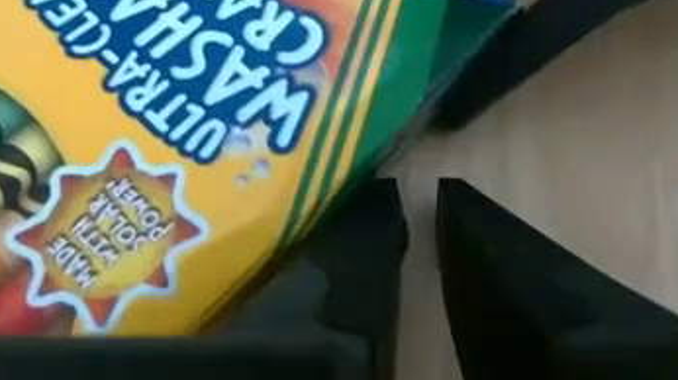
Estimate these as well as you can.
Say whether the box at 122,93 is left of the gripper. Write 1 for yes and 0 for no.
1
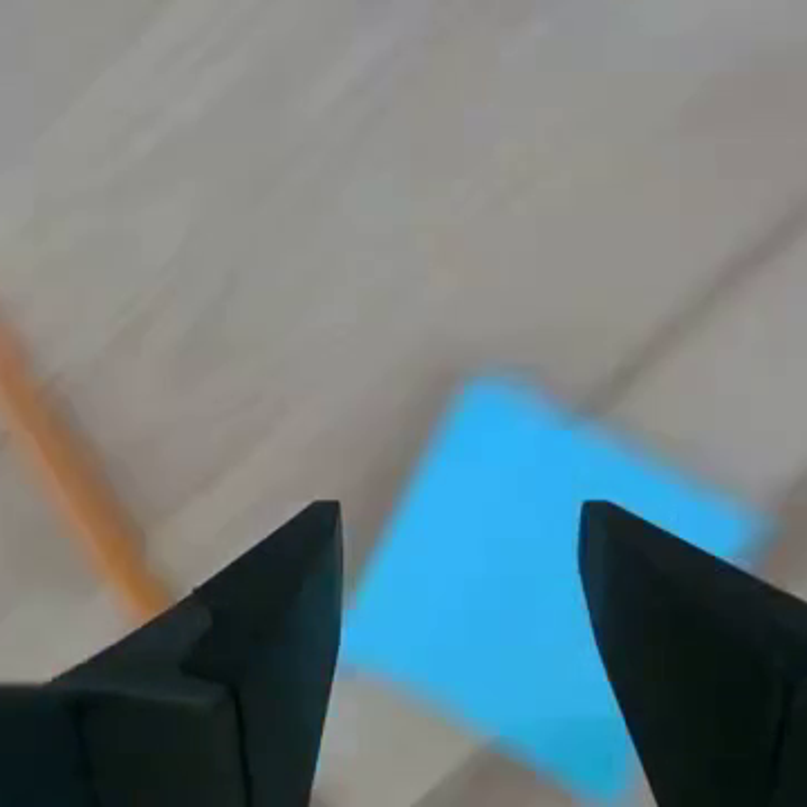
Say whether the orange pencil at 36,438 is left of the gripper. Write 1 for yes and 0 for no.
1
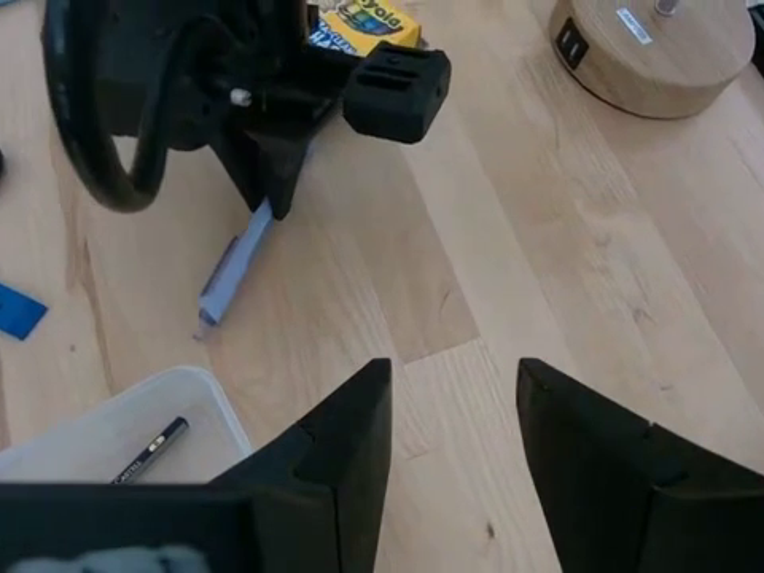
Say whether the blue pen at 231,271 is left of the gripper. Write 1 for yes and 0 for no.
1
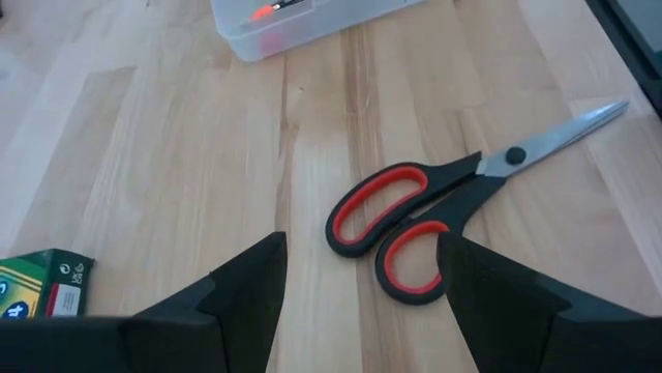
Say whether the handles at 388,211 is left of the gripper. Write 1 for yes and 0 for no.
0
